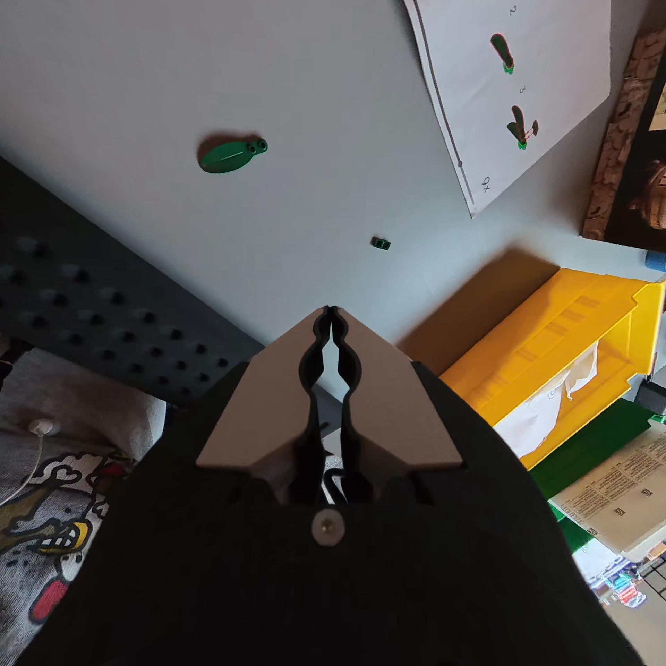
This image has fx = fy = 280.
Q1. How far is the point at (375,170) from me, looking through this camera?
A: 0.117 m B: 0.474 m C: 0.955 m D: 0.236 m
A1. D

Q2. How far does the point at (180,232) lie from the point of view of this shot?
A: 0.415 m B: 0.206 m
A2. B

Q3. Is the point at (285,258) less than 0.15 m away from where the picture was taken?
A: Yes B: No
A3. B

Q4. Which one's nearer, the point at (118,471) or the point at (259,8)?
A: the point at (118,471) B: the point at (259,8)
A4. B

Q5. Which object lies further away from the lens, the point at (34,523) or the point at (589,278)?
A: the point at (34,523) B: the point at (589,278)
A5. B

